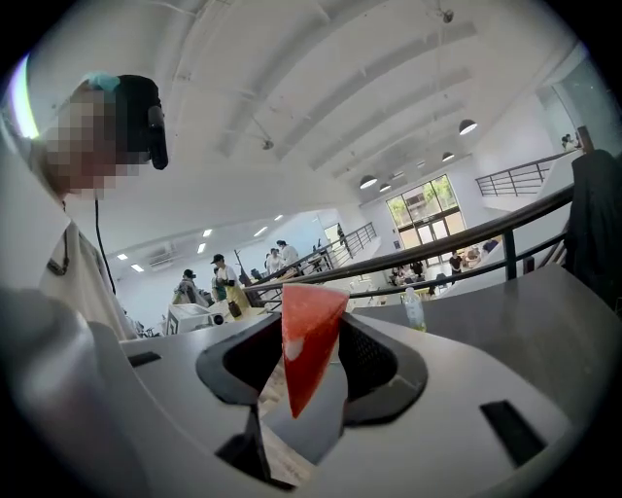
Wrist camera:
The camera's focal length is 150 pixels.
Locate a slice and estimate the distance from the camera (m). -> (307, 337), 0.07 m
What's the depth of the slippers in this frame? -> I don't see the slippers anywhere in the frame.
